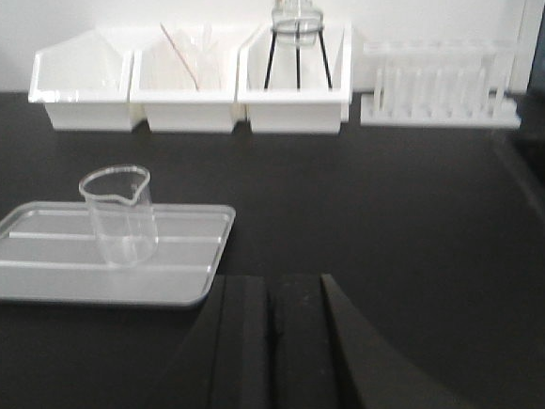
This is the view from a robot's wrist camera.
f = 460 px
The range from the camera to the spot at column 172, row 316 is 356 millimeters.
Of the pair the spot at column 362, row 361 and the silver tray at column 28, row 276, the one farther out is the silver tray at column 28, row 276.
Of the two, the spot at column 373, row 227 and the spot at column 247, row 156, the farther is the spot at column 247, row 156.
